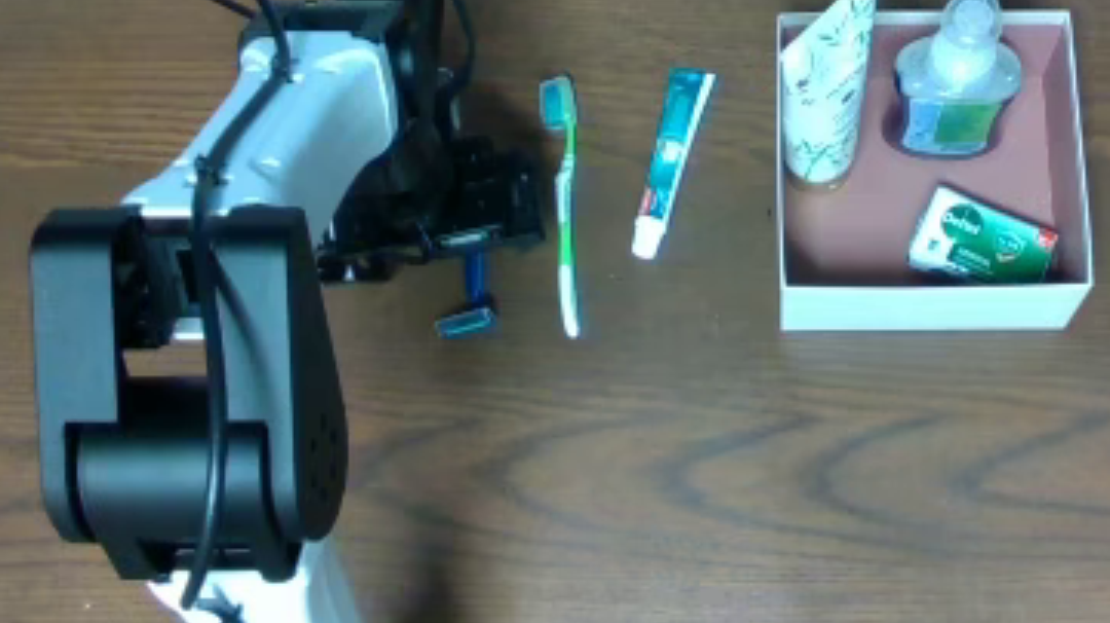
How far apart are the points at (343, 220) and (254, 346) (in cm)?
36.7
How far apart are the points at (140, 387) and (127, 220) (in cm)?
6.3
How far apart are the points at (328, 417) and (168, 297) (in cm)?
7.5
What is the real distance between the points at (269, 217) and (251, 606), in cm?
15.9
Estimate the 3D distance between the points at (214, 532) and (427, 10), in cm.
37.1
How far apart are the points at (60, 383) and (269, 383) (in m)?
0.075
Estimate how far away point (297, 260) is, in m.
0.508
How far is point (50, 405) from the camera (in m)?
0.500
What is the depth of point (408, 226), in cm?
83.5
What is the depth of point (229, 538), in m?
0.515
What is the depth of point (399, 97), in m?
0.698
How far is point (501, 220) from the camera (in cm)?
85.0
